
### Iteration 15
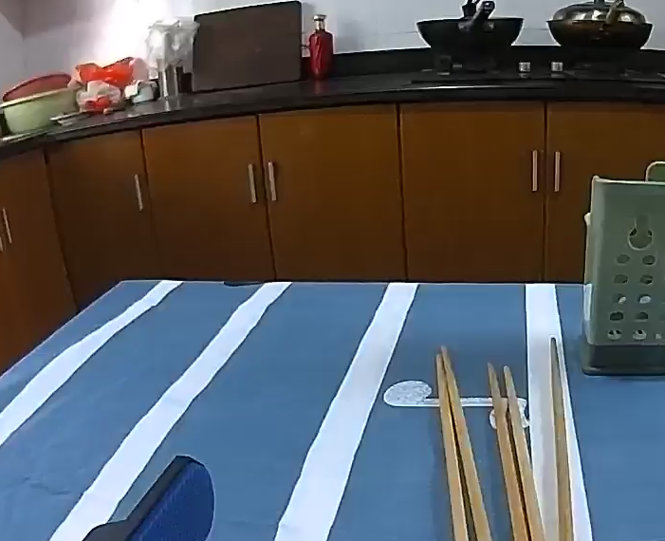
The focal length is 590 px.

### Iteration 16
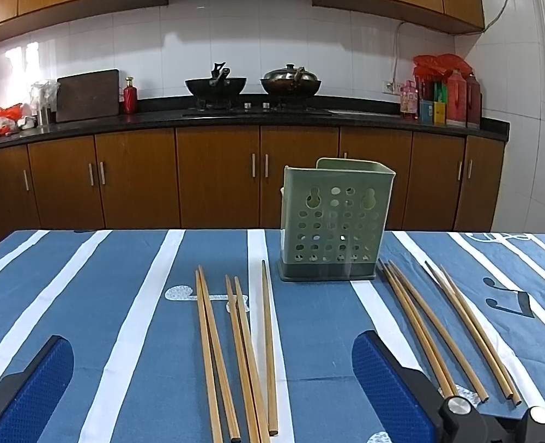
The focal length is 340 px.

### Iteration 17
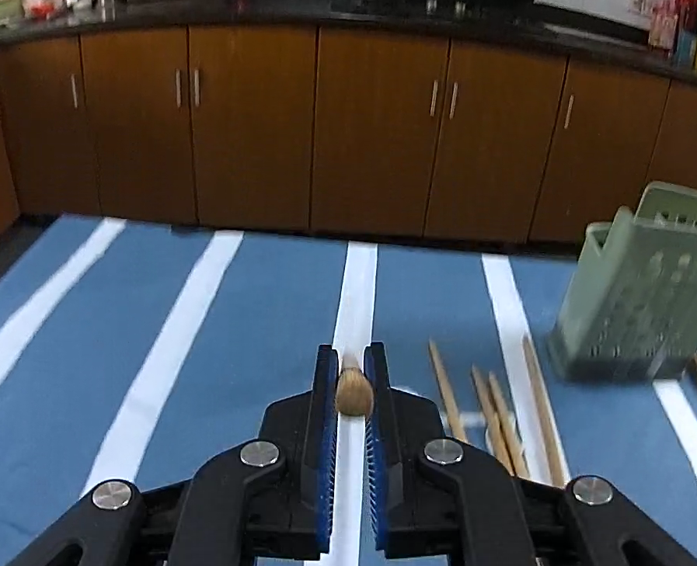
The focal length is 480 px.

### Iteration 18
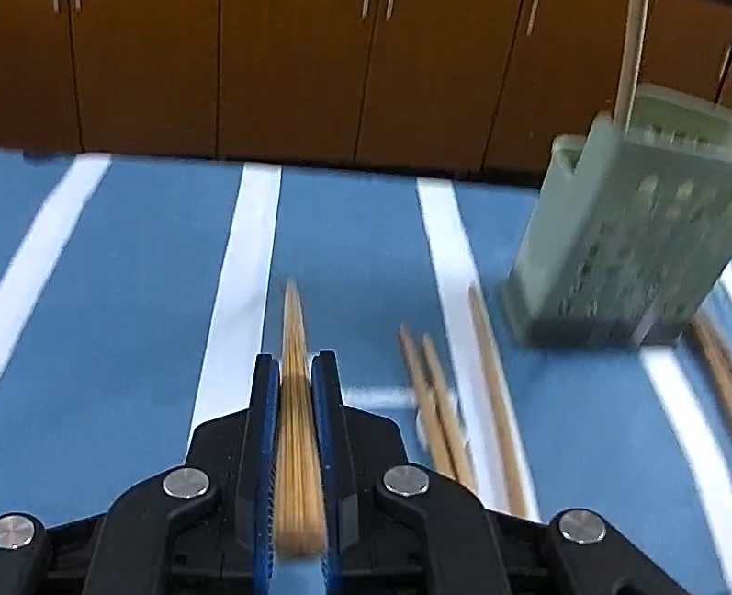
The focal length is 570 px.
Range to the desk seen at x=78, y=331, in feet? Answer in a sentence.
It's roughly 0.9 feet from the lens.
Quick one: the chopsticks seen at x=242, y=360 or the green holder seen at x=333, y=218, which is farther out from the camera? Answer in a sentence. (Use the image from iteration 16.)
The green holder is further away.
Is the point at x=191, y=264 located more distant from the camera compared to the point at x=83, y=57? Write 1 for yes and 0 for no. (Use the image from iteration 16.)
0
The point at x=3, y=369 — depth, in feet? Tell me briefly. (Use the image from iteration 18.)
0.8 feet or so.
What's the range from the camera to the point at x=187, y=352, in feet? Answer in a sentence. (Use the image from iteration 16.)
That's 0.9 feet.
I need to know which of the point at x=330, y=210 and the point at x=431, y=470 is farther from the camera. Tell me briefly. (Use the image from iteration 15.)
the point at x=330, y=210
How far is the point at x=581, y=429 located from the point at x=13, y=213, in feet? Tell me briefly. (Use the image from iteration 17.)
About 6.2 feet apart.
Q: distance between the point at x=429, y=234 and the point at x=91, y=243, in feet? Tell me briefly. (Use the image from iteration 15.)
~3.5 feet
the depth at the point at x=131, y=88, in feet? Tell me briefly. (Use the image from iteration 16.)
5.7 feet or so.
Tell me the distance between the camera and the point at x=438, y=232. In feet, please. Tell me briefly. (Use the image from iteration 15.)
Roughly 5.1 feet from the viewpoint.
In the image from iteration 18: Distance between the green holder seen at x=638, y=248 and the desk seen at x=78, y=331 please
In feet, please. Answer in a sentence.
I get 1.0 feet.
